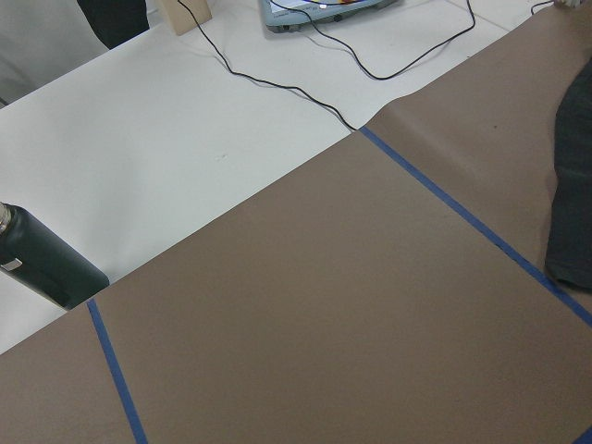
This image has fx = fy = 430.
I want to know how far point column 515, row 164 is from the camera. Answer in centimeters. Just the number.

49.9

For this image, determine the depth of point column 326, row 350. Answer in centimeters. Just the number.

42.4

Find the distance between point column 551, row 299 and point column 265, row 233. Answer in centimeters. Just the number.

30.5

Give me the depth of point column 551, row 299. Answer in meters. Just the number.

0.409

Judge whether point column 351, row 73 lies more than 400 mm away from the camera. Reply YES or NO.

YES

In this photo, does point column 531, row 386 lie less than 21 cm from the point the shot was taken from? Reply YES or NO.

NO

